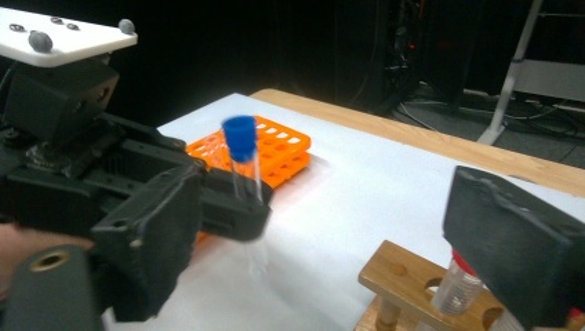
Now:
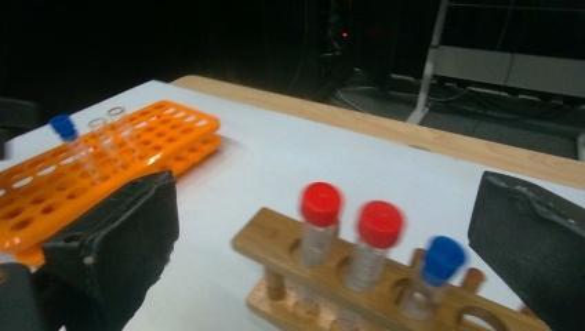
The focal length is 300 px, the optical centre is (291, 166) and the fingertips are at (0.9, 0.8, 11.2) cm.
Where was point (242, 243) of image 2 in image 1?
[370, 277]
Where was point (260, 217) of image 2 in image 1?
[384, 250]
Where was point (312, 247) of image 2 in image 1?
[453, 295]
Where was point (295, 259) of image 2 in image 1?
[432, 304]
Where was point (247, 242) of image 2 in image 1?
[376, 277]
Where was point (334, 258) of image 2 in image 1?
[479, 309]
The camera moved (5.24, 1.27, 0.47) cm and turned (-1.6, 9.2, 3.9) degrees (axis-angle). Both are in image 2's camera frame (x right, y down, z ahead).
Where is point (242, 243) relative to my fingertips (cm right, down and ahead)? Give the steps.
Same point in image 1: (370, 277)
Lens distortion: small
With the camera's turn undone = (370, 277) rotated by (1.6, -9.2, -3.9) degrees = (326, 261)
Parallax in x = 326 - 242 = 84 px
Pixels from centre = 326 - 291 = 35 px
Depth = (focal length · move right - pixels from centre · move ahead) / parallax = (300 · 5.24 - 35 · 0.47) / 84 = (1572 - 16.45) / 84 = 1555.55 / 84 = 18.5 cm
Right of the camera = (x - centre x) · depth / focal length = (242 - 291) · 18.5 / 300 = -3.0 cm
Down from the camera = (y - centre y) · depth / focal length = (243 - 166) · 18.5 / 300 = 4.7 cm
Offset = (right, down, depth) - fingertips = (-3.0, 4.7, 18.5) - (0.9, 0.8, 11.2) = (-3.9, 3.9, 7.3) cm
Would closing now pinch that exact spot? no
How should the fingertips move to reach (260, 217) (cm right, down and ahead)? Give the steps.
Same point in image 1: (384, 250)
Lens distortion: small
With the camera's turn undone = (384, 250) rotated by (1.6, -9.2, -3.9) degrees = (338, 234)
Parallax in x = 338 - 260 = 78 px
Pixels from centre = 338 - 291 = 47 px
Depth = (focal length · move right - pixels from centre · move ahead) / parallax = (300 · 5.24 - 47 · 0.47) / 78 = (1572 - 22.09) / 78 = 1549.91 / 78 = 19.9 cm
Right of the camera = (x - centre x) · depth / focal length = (260 - 291) · 19.9 / 300 = -2.1 cm
Down from the camera = (y - centre y) · depth / focal length = (217 - 166) · 19.9 / 300 = 3.4 cm
Offset = (right, down, depth) - fingertips = (-2.1, 3.4, 19.9) - (0.9, 0.8, 11.2) = (-3.0, 2.6, 8.7) cm
Would closing now pinch that exact spot? no
